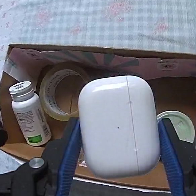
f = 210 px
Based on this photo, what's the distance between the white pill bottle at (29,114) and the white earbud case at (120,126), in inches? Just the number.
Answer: 9.6
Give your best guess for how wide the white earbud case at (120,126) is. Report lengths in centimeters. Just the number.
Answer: 3.6
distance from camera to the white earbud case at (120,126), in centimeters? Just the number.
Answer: 8.9
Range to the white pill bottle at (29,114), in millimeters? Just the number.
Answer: 287
